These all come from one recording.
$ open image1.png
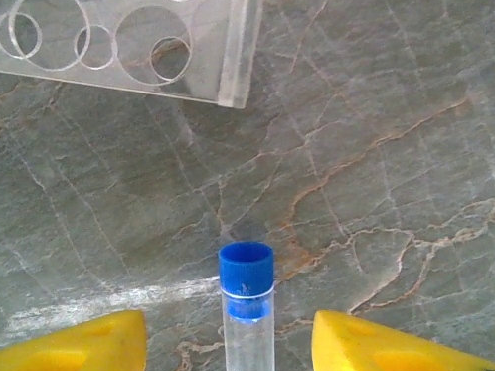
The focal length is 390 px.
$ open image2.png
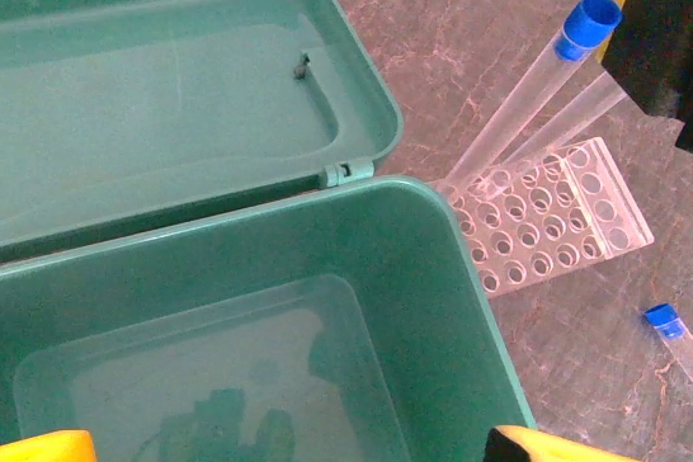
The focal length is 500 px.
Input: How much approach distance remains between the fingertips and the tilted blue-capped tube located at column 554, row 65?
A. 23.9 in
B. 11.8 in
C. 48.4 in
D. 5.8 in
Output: D
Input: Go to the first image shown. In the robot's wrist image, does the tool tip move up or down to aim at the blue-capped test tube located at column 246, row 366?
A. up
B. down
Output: B
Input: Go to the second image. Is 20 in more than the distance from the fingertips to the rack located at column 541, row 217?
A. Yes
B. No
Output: A
